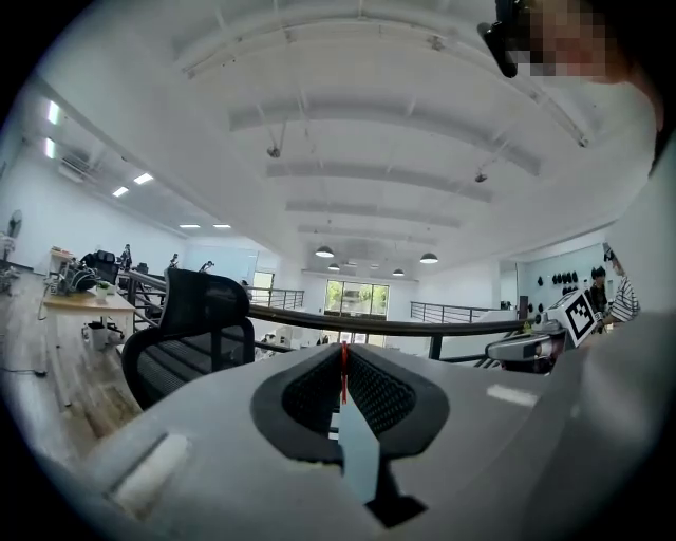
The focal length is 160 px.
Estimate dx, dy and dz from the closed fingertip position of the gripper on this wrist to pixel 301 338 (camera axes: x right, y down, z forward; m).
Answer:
(-1.675, 3.081, 6.343)

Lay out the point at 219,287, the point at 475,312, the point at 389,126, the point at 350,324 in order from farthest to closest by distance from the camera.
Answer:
1. the point at 475,312
2. the point at 389,126
3. the point at 350,324
4. the point at 219,287

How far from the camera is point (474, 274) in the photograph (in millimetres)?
3968

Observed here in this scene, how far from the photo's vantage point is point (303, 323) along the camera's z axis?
2.742 feet

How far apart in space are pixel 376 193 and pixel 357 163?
3.467ft

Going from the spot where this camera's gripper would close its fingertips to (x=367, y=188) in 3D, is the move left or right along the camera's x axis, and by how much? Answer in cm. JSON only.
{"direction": "right", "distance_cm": 66.1}

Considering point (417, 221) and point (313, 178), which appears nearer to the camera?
point (313, 178)

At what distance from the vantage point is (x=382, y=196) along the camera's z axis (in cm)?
392.0

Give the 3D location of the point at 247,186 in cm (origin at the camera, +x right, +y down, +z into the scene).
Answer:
(-198.1, -171.2, 294.2)

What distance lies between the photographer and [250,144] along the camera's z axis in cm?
233.6

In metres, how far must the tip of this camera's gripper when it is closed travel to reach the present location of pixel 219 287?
0.540

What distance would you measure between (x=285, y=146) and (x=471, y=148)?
3.482 m

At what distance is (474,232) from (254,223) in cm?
604.8

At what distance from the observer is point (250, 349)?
1.876ft

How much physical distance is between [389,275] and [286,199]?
491.6cm

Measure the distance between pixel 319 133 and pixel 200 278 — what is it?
3.093 meters

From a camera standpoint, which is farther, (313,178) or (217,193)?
(313,178)

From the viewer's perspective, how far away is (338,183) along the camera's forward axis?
144.45 inches

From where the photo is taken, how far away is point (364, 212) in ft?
15.012

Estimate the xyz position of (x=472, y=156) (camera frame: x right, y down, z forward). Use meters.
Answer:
(2.489, -2.060, 2.128)

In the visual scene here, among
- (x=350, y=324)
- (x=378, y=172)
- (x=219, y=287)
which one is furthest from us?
(x=378, y=172)

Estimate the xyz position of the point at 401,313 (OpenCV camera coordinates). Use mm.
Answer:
(2552, 1951, 6228)

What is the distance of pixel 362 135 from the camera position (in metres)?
2.344

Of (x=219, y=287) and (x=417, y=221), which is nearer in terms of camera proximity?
(x=219, y=287)

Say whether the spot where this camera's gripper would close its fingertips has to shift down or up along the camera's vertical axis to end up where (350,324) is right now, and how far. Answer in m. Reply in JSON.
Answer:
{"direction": "down", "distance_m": 0.265}

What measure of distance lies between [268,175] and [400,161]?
296.3 cm

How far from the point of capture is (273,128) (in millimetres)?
2037
